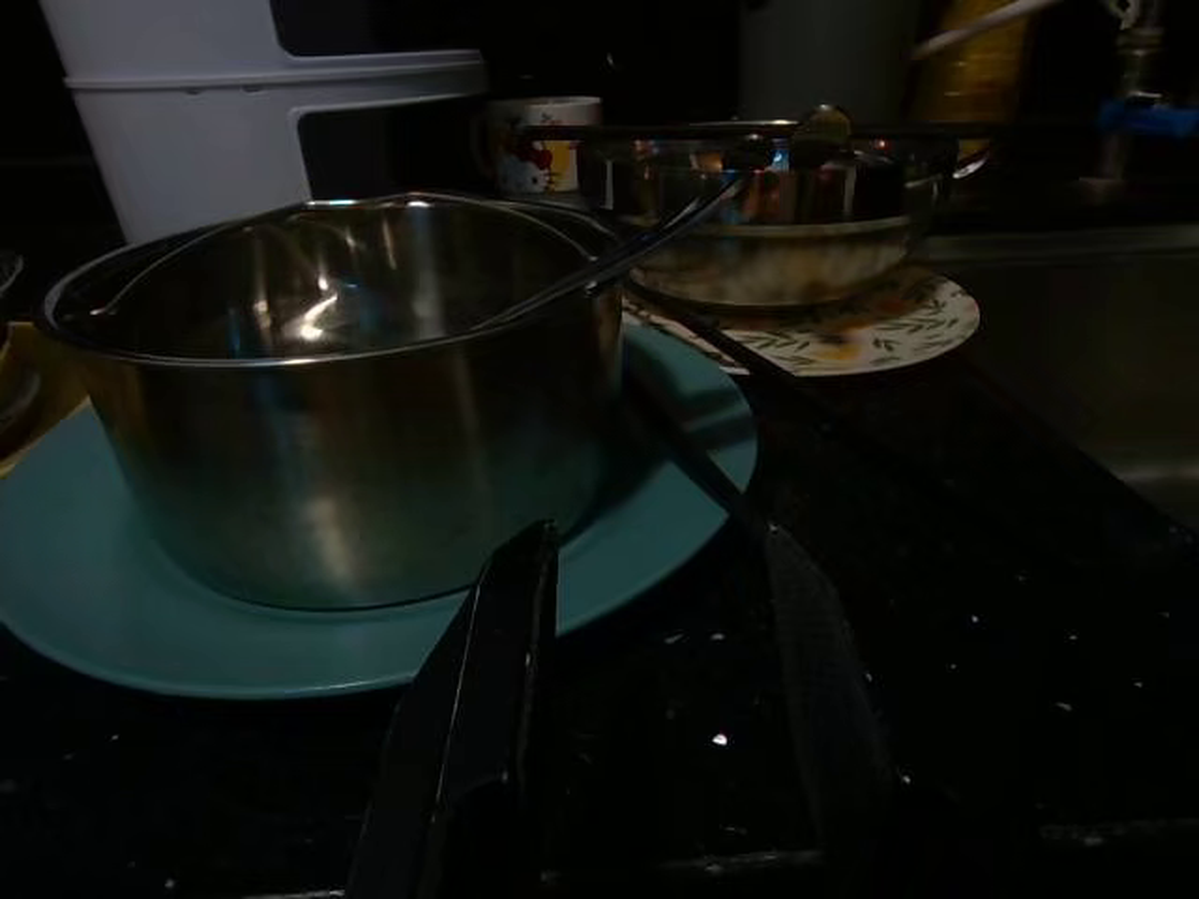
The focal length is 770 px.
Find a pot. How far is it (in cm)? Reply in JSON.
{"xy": [326, 448], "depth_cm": 16.0}
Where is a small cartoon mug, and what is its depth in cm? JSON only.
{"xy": [527, 167], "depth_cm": 53.7}
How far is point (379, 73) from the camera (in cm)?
39.4
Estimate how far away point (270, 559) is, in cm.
17.3
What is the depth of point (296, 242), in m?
0.258
